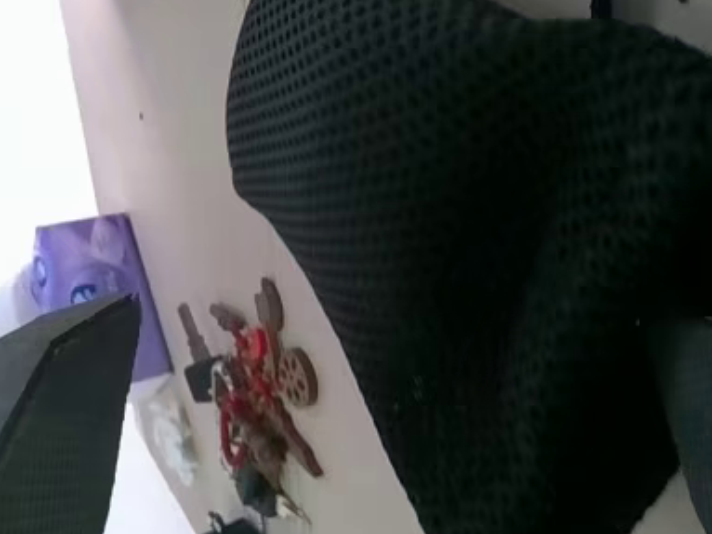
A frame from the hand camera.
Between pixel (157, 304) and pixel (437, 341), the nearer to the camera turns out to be pixel (437, 341).
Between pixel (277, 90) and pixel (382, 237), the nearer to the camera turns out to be pixel (382, 237).
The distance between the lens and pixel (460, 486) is 12 centimeters.
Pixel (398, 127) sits 12 centimeters from the camera.
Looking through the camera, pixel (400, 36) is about 12 centimeters away.
